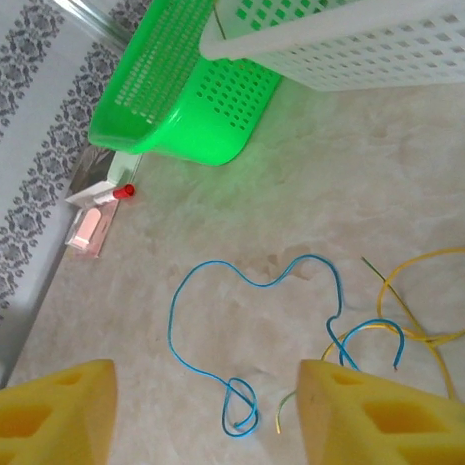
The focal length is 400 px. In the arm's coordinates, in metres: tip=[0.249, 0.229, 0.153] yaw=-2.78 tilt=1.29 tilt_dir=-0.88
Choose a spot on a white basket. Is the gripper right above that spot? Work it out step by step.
White basket: pixel (328, 37)
Where the gripper would land: (454, 454)
Error right in the image ≈ 0.046 m (measured in the arm's xy plane; from this camera angle, the point appears left of the landing spot)
Error up in the image ≈ 0.159 m
Image right, in the arm's axes = (cos(yaw), sin(yaw)) = (cos(-2.78), sin(-2.78)) = (-0.935, -0.354)
Image up, in the arm's axes = (-sin(yaw), cos(yaw)) = (0.354, -0.935)
Move = error right × image right + error up × image up = 0.046 × (-0.935, -0.354) + 0.159 × (0.354, -0.935) = (0.013, -0.165) m
Goal = tip + move = (0.249, 0.229) + (0.013, -0.165) = (0.262, 0.064) m
Distance to move = √(0.013² + (-0.165)²) = 0.166 m
Lined up (within 0.02 m)? 0.166 ≥ 0.02, so no
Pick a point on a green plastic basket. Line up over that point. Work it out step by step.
Green plastic basket: pixel (175, 102)
Where the gripper would land: (454, 454)
Error right in the image ≈ -0.076 m
Error up in the image ≈ 0.246 m
Image right, in the arm's axes = (cos(yaw), sin(yaw)) = (cos(-2.78), sin(-2.78)) = (-0.935, -0.354)
Image up, in the arm's axes = (-sin(yaw), cos(yaw)) = (0.354, -0.935)
Move = error right × image right + error up × image up = -0.076 × (-0.935, -0.354) + 0.246 × (0.354, -0.935) = (0.158, -0.203) m
Goal = tip + move = (0.249, 0.229) + (0.158, -0.203) = (0.407, 0.026) m
Distance to move = √(0.158² + (-0.203)²) = 0.257 m
Already lined up (within 0.02 m)? 0.257 ≥ 0.02, so no
